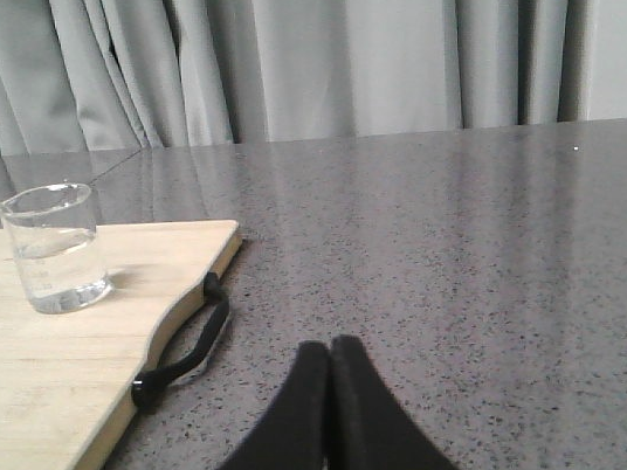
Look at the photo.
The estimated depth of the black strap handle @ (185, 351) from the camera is 30 centimeters.
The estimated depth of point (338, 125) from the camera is 75 centimeters.
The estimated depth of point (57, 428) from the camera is 23 centimeters.
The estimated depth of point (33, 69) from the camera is 75 centimeters.
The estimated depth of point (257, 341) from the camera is 31 centimeters.
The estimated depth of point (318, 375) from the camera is 10 centimeters.
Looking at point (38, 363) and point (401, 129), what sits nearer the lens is point (38, 363).
